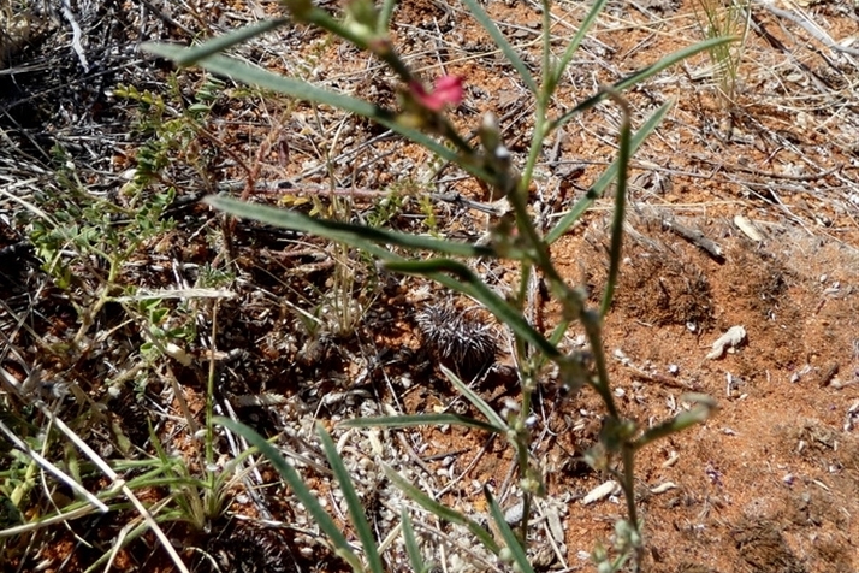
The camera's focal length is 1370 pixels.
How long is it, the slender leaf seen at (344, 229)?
Approximately 4.9 cm

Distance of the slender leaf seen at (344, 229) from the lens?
Approximately 23.2 cm

